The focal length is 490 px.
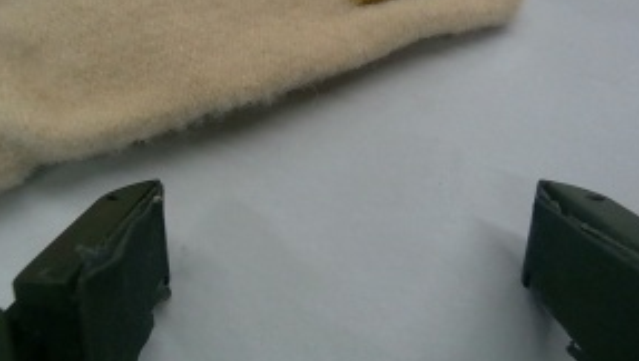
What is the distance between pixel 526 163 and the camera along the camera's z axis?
0.12 metres

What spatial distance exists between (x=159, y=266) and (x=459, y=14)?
0.10 m

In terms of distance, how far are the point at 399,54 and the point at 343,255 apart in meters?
0.06

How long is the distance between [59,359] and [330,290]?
0.186 feet

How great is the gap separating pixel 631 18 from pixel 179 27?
0.13m

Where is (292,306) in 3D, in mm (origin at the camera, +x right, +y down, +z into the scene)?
(-6, 27, 104)

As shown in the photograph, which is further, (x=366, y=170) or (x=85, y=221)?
(x=366, y=170)

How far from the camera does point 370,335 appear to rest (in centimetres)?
10.2

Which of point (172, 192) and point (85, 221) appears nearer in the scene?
point (85, 221)

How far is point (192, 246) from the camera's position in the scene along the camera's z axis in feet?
0.36

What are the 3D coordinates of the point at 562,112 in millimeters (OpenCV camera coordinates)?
(63, -18, 128)

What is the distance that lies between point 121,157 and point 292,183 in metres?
0.04

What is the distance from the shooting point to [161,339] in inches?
3.94

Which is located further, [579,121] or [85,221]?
[579,121]

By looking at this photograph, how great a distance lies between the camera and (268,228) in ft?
0.37

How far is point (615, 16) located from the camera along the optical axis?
143 millimetres

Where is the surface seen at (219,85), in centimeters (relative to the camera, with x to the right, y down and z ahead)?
(-2.2, -2.1, 10.8)

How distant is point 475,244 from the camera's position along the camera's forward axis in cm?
11.2

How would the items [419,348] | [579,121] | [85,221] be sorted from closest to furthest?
[85,221]
[419,348]
[579,121]

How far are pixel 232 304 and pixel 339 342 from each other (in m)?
0.02

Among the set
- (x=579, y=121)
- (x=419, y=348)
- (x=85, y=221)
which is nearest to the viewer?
(x=85, y=221)

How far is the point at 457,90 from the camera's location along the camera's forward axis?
130 millimetres

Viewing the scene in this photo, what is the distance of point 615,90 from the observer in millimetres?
132
